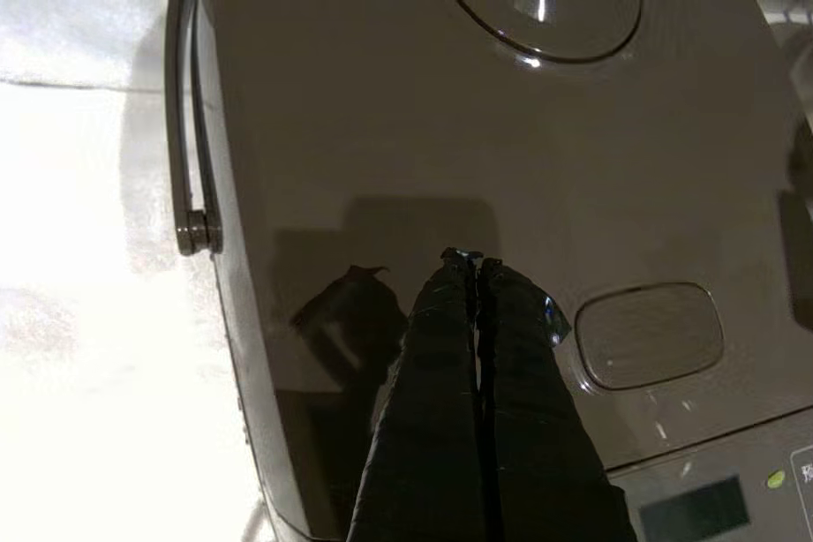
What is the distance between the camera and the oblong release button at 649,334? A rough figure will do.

~0.18m

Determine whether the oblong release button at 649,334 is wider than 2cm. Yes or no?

yes

